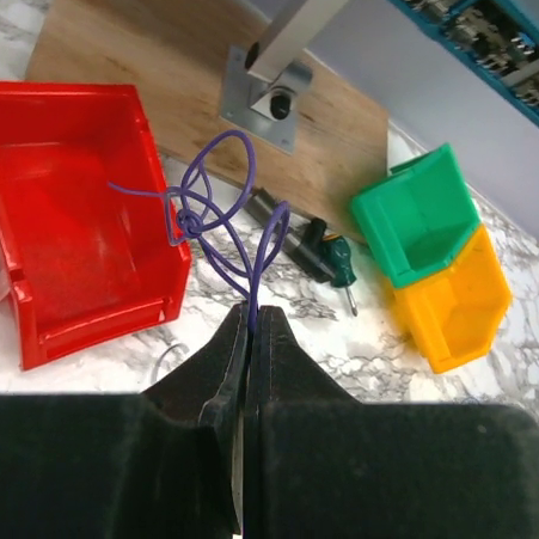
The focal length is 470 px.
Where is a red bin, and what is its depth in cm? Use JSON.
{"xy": [91, 275], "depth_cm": 37.3}
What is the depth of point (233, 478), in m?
0.07
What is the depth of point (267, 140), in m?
0.52
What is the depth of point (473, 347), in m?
0.57
